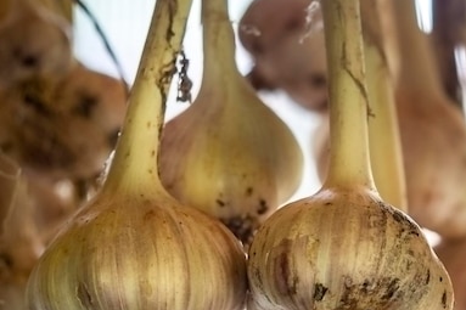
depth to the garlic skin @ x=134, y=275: 41.2 cm.
